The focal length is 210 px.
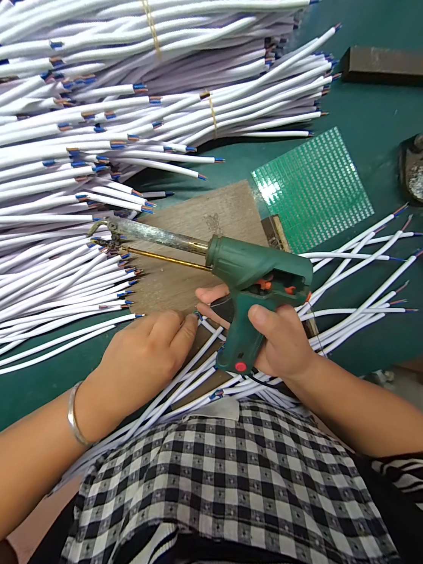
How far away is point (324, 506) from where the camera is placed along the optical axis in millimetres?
152

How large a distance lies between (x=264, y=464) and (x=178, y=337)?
0.423ft

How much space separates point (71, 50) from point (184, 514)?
0.358m

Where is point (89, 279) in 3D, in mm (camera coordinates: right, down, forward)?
(-146, -3, 250)

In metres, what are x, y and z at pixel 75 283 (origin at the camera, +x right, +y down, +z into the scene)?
(-0.160, 0.002, 0.247)

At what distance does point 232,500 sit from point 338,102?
1.479ft

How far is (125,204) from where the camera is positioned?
0.711ft

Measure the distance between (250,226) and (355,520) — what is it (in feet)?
0.907

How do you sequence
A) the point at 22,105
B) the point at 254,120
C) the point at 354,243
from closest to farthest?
1. the point at 22,105
2. the point at 254,120
3. the point at 354,243

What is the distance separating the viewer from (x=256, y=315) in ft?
0.582

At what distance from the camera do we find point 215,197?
27.0cm

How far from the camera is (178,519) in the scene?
0.460ft

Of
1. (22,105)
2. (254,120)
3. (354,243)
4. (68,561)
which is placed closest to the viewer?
(68,561)

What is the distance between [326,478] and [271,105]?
371mm

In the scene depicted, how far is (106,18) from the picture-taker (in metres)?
0.171

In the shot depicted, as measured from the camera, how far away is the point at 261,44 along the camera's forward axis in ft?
0.681

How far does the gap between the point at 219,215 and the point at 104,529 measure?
0.998ft

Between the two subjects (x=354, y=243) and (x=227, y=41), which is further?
(x=354, y=243)

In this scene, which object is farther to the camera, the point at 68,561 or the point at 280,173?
the point at 280,173

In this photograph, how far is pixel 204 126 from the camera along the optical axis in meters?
0.241

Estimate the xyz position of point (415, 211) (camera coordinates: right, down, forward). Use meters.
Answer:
(0.299, -0.103, 0.308)

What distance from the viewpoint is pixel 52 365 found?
27.3cm

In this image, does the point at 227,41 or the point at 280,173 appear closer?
the point at 227,41
